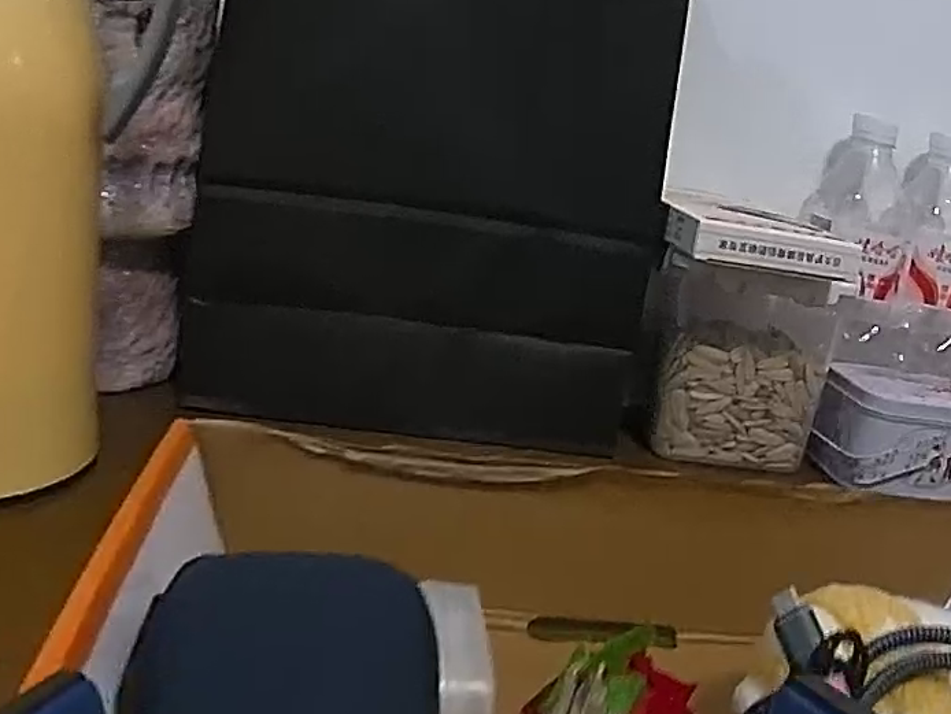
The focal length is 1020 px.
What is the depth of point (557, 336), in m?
0.559
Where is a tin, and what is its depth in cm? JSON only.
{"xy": [905, 428], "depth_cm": 56.4}
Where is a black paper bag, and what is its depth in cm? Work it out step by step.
Pixel: (439, 140)
Endpoints: (204, 124), (664, 178)
Size in pixels = sqrt((664 - 204)^2 + (178 - 124)^2) = 463 px
Physical size: about 25.2 cm
Depth = focal length * physical size / size in pixels = 1020 * 25.2 / 463 = 55.5 cm
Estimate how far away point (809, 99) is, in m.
0.628
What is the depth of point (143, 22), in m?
0.488
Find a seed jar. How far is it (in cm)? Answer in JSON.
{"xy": [740, 387], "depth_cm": 56.7}
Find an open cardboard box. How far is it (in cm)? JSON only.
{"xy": [576, 510], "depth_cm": 36.5}
